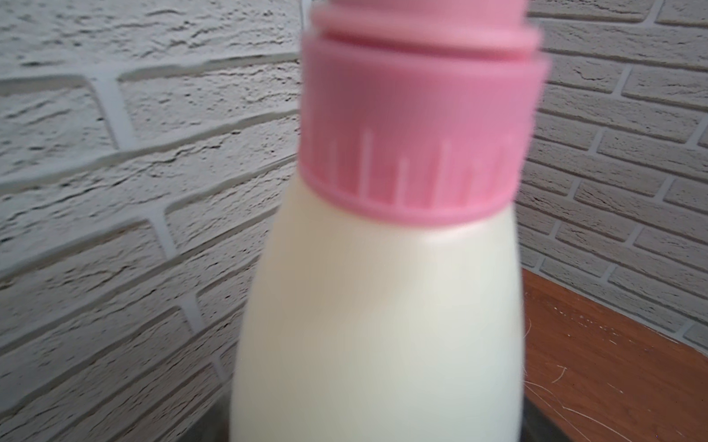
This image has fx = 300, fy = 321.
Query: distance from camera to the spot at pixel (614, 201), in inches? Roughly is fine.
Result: The camera is 20in from the spot at pixel (614, 201).
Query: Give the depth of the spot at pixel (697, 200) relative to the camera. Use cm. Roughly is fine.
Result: Roughly 45cm.
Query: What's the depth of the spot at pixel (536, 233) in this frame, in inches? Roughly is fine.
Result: Around 25in.
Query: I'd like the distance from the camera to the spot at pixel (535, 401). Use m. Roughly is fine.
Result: 0.42m.
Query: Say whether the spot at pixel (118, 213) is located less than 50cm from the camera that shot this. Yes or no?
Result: yes
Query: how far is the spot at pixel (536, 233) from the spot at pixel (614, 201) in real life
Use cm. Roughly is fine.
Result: Approximately 15cm.
